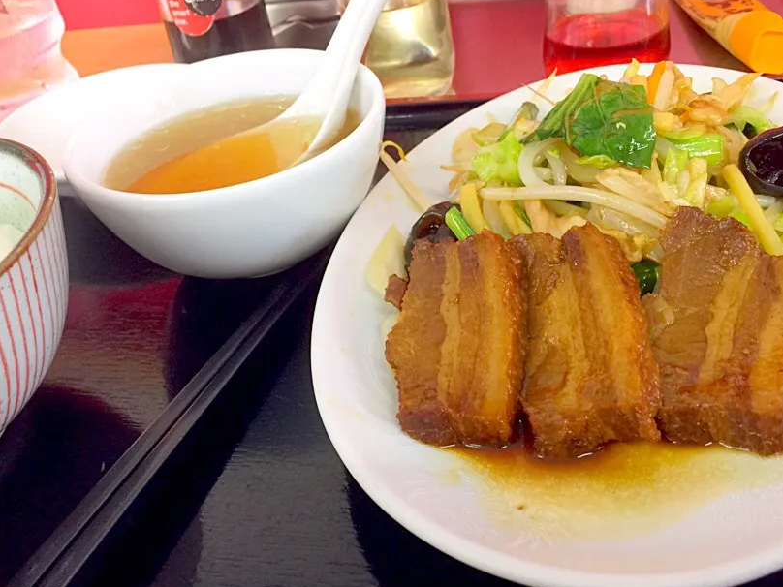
The white soup bowl at x=234, y=209 and the braised pork belly slice at x=727, y=337: distance in millimetres? Format: JSON
Answer:
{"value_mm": 174}
What would you say the width of the white soup bowl at x=234, y=209 is in millimetres? Format: JSON
Answer:
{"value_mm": 116}
Out of the green leafy vegetable at x=604, y=121 and the braised pork belly slice at x=727, y=337, which one is the farther away? Format: JSON
Answer:
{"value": "green leafy vegetable"}
